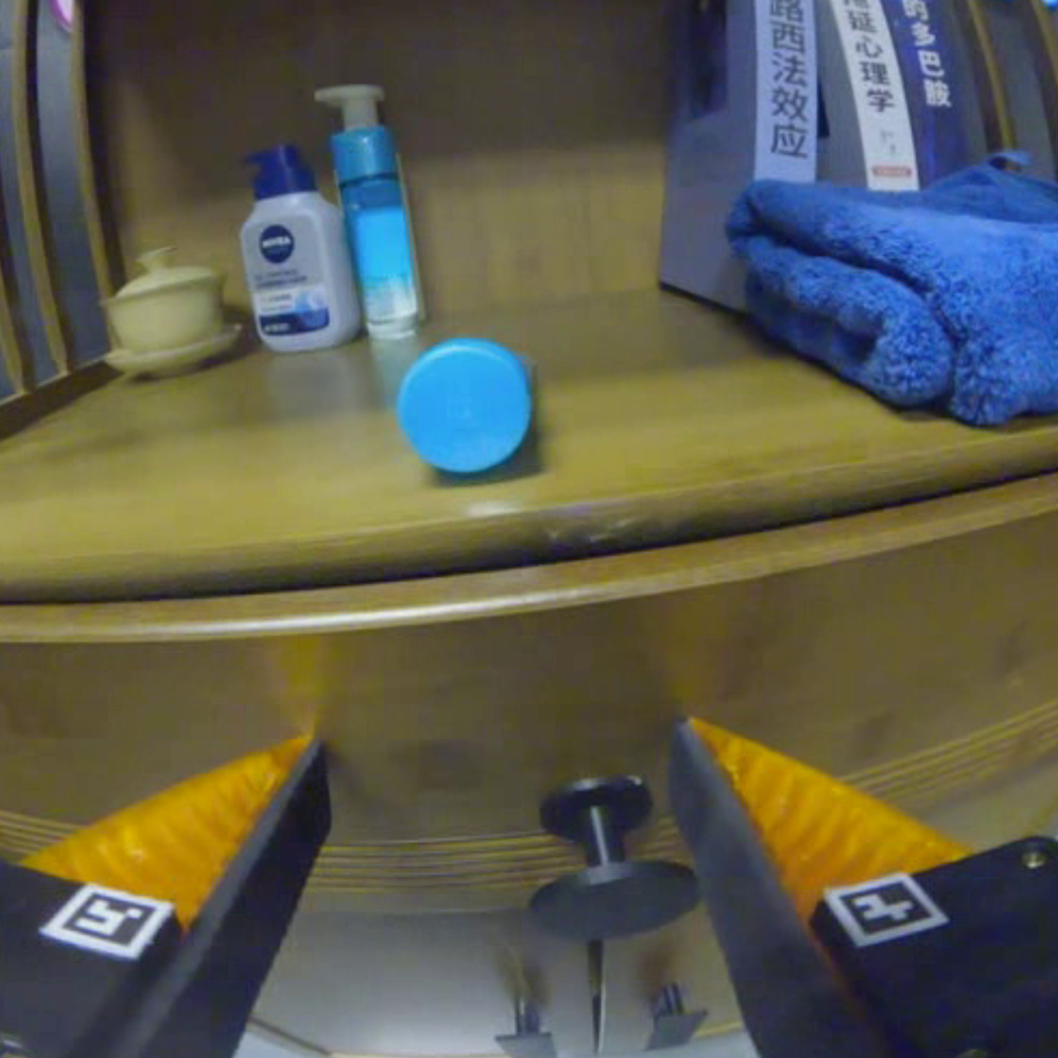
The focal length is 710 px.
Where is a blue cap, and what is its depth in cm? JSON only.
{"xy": [462, 406], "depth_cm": 16.4}
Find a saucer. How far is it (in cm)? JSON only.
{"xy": [147, 363], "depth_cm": 38.6}
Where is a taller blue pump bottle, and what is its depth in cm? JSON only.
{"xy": [367, 169], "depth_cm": 37.8}
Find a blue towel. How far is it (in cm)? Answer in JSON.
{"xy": [998, 298], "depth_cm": 14.6}
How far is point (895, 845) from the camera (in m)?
0.085
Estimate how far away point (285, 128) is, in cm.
43.0
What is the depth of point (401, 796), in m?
0.143
